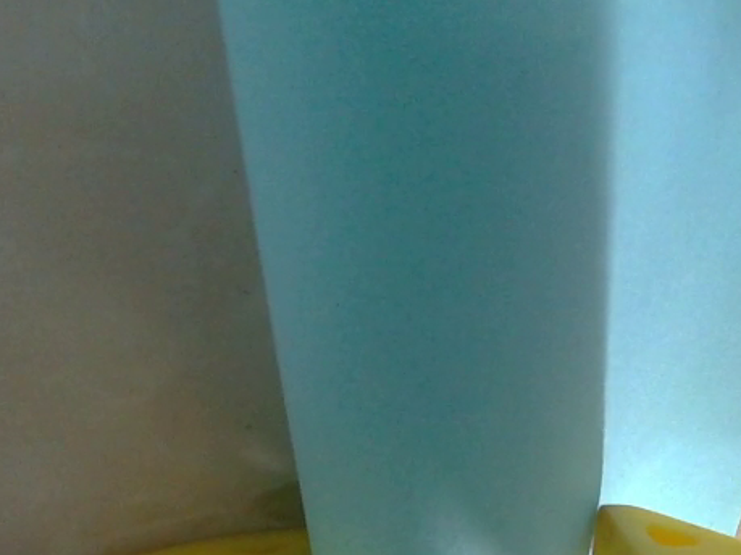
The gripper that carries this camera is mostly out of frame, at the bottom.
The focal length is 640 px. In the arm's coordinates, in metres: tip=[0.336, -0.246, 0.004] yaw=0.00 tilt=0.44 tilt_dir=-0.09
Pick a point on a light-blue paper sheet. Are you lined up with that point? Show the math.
Light-blue paper sheet: pixel (546, 136)
Spot straight below the gripper: (459, 534)
Offset right in the image ≈ 0.004 m
Offset up in the image ≈ 0.060 m
Image right, in the arm's axes = (cos(yaw), sin(yaw)) = (cos(0.00), sin(0.00)) = (1.000, 0.000)
Image up, in the arm's axes = (-sin(yaw), cos(yaw)) = (0.000, 1.000)
Move = offset right × image right + offset up × image up = 0.004 × (1.000, 0.000) + 0.060 × (0.000, 1.000) = (0.004, 0.060) m
New position = tip + move = (0.336, -0.246) + (0.004, 0.060) = (0.340, -0.186) m
Length of the move = √(0.004² + 0.060²) = 0.060 m
Lined up (within 0.02 m)? 0.060 ≥ 0.02, so no
